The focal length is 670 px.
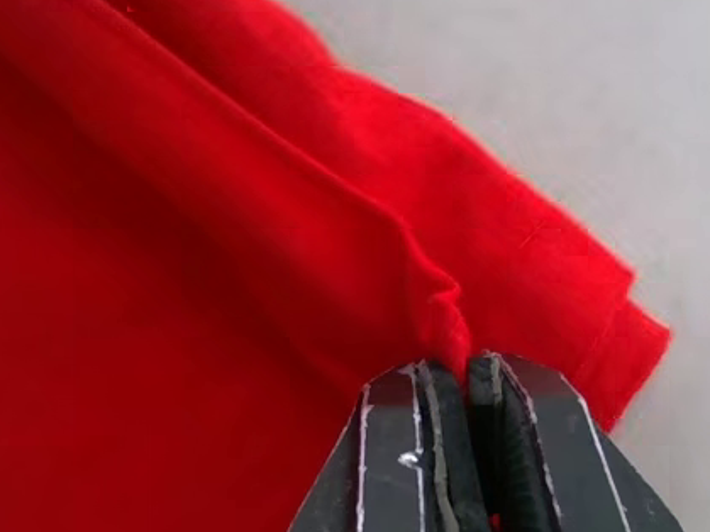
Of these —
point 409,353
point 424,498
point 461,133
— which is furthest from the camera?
point 461,133

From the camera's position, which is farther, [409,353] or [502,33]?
[502,33]

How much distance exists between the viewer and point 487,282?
0.106m

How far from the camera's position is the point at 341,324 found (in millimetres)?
103

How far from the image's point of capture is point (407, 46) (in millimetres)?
141

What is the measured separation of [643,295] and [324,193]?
6.1cm

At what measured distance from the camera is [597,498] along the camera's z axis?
60 mm

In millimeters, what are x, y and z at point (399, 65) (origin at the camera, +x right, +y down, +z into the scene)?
(9, -41, 138)

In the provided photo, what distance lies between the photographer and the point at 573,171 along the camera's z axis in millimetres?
130

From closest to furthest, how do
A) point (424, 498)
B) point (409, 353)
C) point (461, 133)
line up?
point (424, 498) → point (409, 353) → point (461, 133)

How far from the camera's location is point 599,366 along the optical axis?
103mm

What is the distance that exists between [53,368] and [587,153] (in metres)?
0.106

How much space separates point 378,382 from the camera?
3.22 inches

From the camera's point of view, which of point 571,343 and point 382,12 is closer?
point 571,343

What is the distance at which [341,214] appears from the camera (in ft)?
0.346

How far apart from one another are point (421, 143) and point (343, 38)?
0.034 meters

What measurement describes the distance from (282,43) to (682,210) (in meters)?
0.084

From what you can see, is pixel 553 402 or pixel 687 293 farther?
pixel 687 293

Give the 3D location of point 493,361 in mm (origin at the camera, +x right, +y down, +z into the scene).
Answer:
(18, 13, 86)

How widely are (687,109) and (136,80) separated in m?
0.113

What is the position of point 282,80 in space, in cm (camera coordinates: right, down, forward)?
(-1.3, -3.3, 12.1)

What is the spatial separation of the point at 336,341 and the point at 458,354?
2.1 cm

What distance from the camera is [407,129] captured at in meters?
0.124
